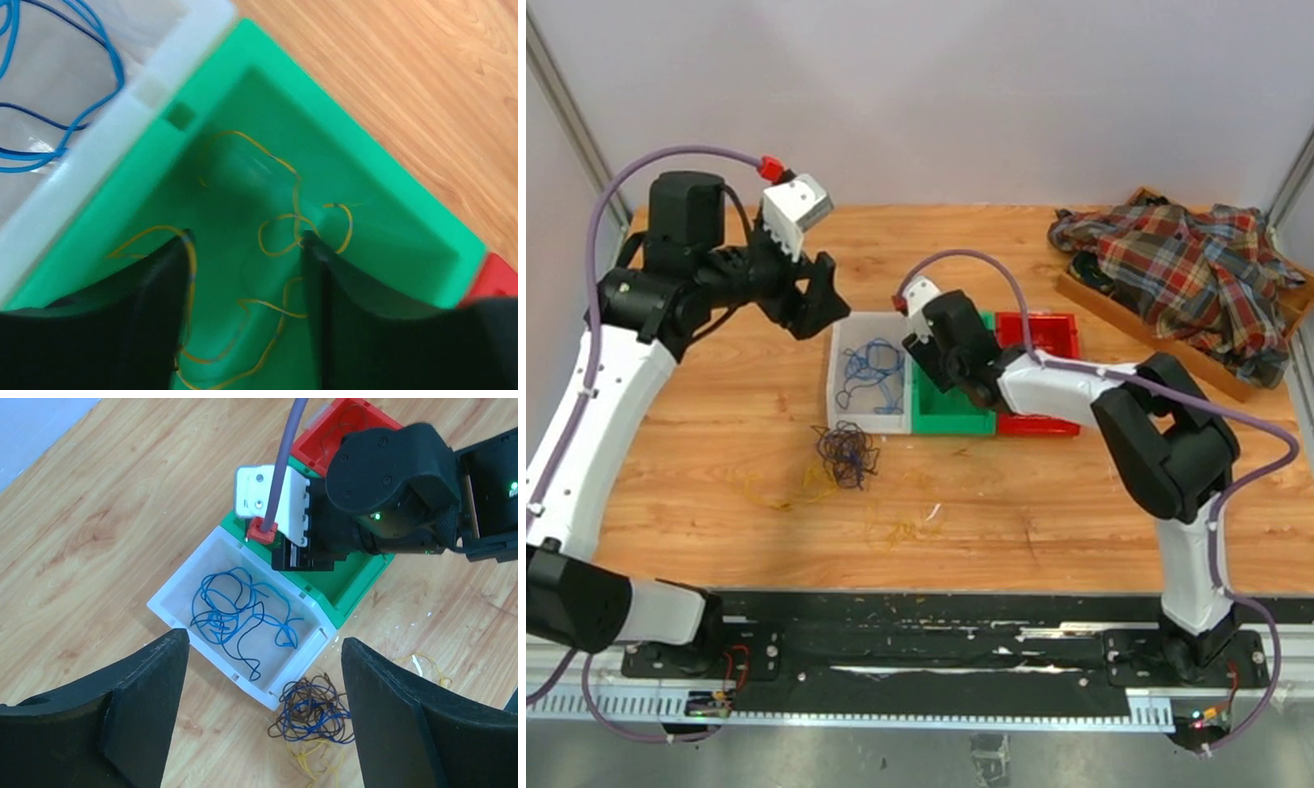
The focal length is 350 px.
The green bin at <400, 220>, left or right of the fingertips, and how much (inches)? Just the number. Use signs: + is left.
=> -2.3
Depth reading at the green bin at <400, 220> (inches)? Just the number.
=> 5.2
